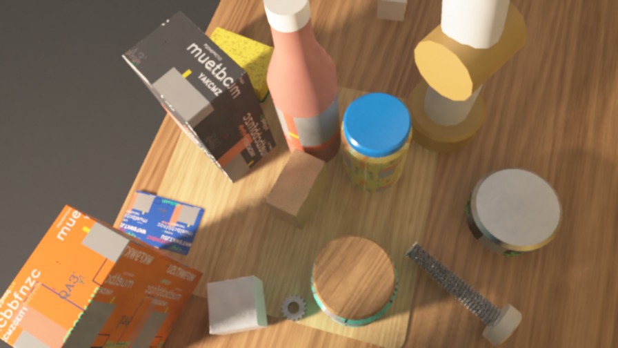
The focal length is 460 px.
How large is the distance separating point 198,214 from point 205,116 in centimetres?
15.5

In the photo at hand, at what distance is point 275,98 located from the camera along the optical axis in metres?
0.389

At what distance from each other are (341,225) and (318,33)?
0.249 m

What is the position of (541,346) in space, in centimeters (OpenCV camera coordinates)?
(21.7, 16.1, 42.6)

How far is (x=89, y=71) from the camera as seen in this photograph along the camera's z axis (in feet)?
5.357

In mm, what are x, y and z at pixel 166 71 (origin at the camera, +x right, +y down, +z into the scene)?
(-122, -87, 389)

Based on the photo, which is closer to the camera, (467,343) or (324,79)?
(324,79)

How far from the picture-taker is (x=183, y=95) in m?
0.379

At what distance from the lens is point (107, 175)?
1.480 m

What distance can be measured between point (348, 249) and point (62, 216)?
8.68 inches

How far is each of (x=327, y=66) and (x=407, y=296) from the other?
238 millimetres

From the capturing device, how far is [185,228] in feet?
1.630

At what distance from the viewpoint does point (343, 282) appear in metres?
0.369

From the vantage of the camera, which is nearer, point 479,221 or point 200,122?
point 200,122

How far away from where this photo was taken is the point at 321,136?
0.443m

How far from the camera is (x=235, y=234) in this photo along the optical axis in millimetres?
490

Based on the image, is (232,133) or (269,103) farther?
(269,103)
